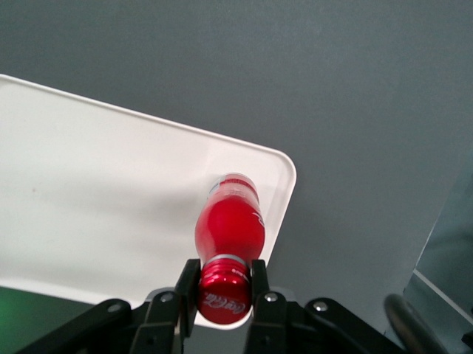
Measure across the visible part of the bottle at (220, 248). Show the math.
Physical size ≈ 4.1 cm
Endpoints: (196, 248), (261, 248)
Size in pixels = 261 - 196 = 65 px
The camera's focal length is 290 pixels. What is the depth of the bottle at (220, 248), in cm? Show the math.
Depth = focal length × physical size / size in pixels = 290 × 4.1 / 65 = 18.3 cm
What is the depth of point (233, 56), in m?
0.319
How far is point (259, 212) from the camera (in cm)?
20.4
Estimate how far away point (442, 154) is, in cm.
36.0
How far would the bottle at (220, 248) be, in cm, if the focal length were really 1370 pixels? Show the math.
Depth = focal length × physical size / size in pixels = 1370 × 4.1 / 65 = 86.4 cm
